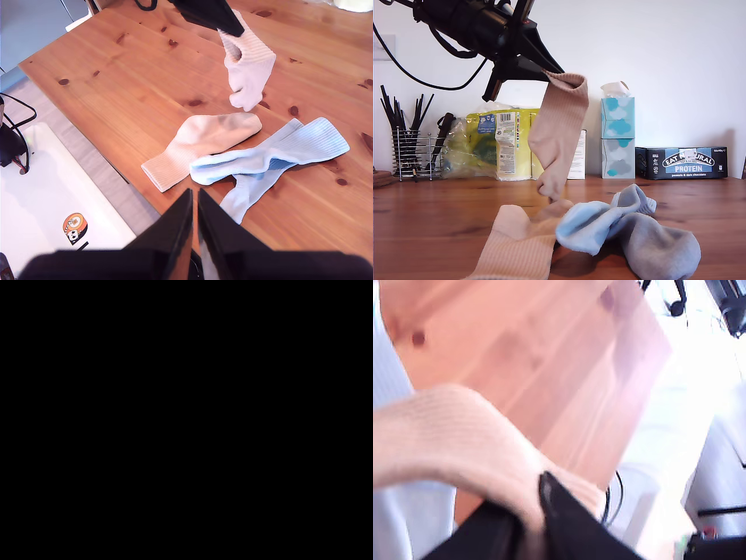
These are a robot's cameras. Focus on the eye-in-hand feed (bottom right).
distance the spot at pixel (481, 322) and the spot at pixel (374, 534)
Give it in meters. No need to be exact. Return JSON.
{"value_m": 0.2}
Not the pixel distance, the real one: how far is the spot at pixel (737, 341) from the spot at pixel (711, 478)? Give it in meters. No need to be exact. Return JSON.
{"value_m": 1.1}
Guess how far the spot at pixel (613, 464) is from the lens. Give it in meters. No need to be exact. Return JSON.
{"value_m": 0.5}
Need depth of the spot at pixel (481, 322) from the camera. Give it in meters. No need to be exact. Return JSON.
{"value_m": 0.4}
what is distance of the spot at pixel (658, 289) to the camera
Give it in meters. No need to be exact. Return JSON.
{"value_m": 2.4}
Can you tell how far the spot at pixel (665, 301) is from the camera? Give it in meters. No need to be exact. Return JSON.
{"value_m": 2.4}
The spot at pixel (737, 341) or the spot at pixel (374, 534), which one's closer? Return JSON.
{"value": "spot at pixel (374, 534)"}
